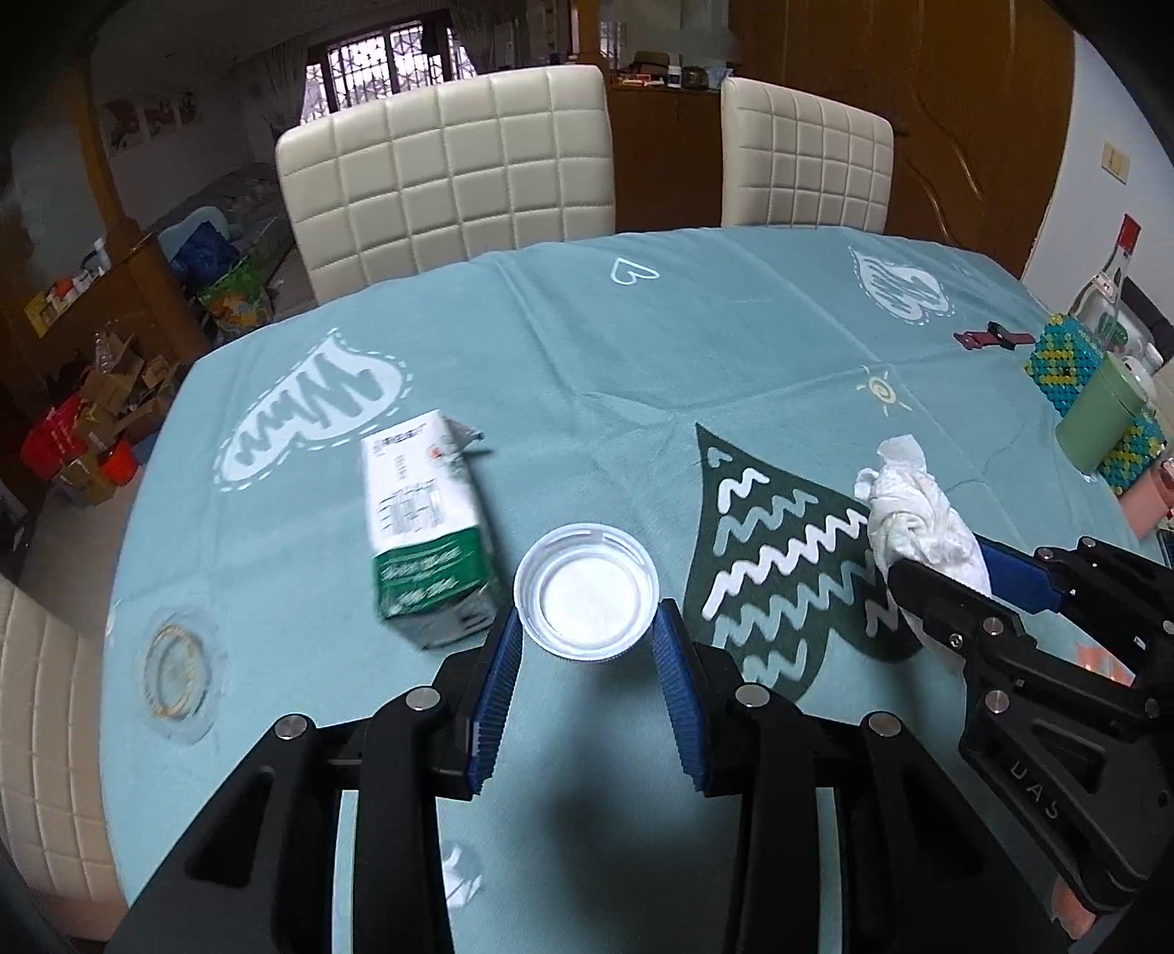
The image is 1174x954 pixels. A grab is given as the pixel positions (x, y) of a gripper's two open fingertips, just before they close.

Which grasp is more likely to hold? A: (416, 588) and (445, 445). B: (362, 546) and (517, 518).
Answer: B

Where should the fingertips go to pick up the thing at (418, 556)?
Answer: [[369, 554], [507, 509]]

